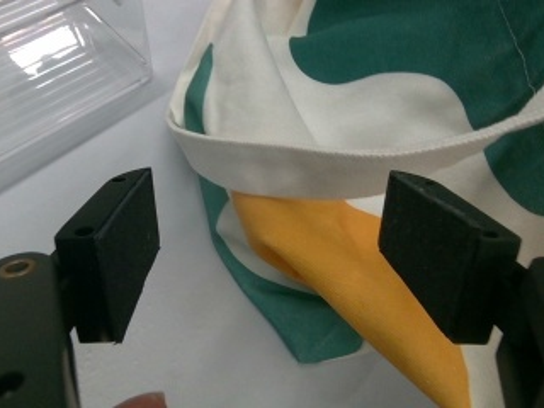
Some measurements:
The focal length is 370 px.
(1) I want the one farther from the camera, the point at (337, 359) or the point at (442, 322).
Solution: the point at (337, 359)
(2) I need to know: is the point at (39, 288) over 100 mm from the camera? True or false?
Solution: false
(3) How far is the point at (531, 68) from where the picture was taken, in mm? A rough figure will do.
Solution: 157 mm
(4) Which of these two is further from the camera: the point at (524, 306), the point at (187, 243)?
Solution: the point at (187, 243)
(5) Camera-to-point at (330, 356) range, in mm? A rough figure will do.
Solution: 191 mm
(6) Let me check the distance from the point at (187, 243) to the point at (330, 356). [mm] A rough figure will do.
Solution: 101 mm
